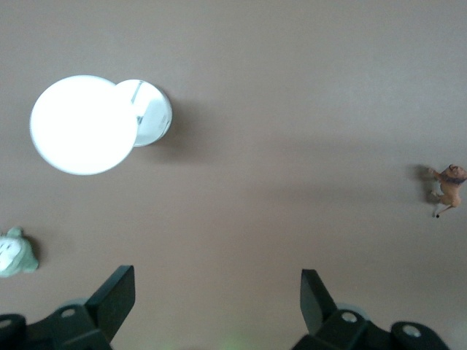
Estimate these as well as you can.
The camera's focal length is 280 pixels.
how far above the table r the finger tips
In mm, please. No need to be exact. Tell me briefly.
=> The tips are 418mm up.
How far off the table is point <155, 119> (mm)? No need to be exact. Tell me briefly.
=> Its height is 36mm.
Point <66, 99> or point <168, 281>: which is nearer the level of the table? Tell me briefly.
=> Point <168, 281> is lower.
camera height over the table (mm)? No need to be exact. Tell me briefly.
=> The camera is at 564mm.
